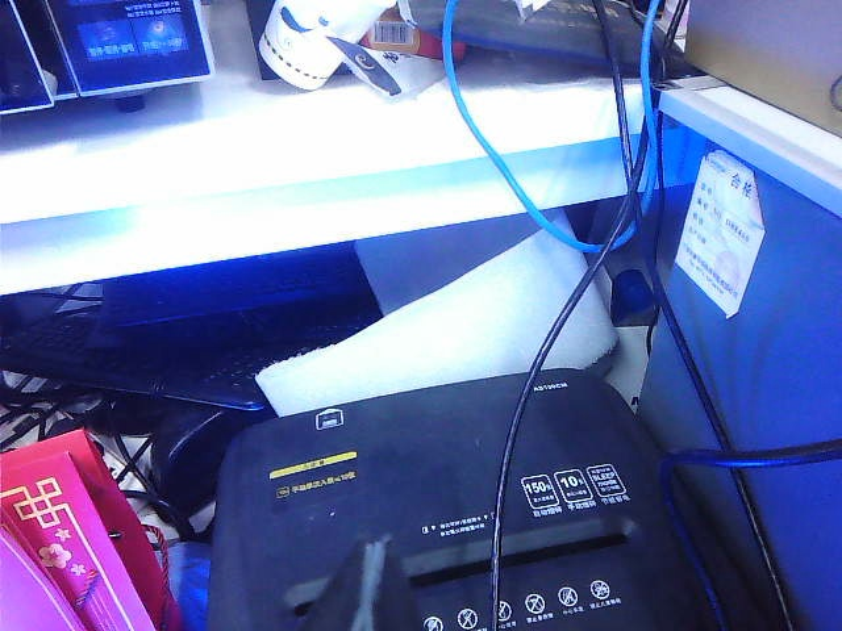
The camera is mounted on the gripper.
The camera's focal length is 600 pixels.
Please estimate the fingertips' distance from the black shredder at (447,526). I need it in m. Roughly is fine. approximately 0.33 m
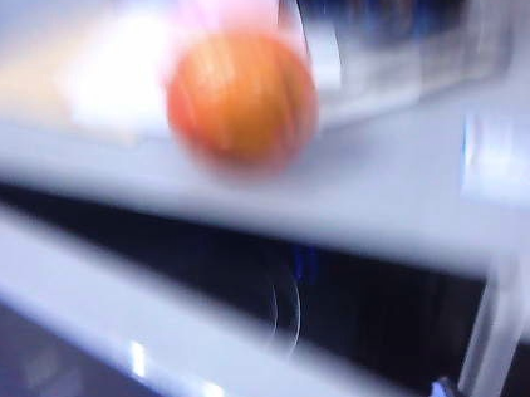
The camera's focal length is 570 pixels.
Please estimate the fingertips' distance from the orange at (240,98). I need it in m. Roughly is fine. approximately 0.16 m
